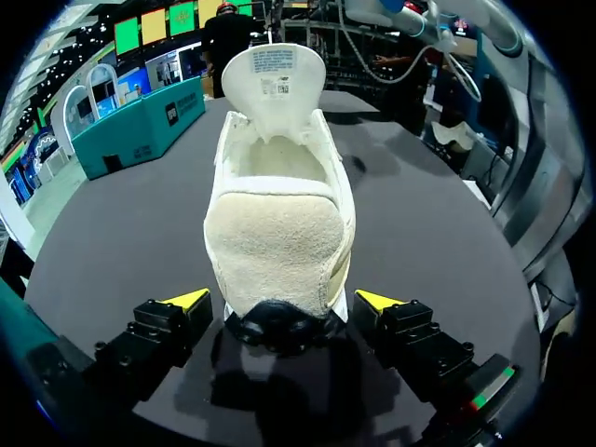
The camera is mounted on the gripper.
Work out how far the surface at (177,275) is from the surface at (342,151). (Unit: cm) Just about 30.6 cm.
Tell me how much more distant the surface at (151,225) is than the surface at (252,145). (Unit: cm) Close to 5.1 cm.
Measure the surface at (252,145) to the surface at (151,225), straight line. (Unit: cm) About 17.1 cm, straight-line.
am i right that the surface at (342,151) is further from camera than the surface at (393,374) Yes.
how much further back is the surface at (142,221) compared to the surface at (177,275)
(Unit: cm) By about 5.0 cm.
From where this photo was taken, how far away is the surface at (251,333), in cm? Somewhere near 6.6 cm.
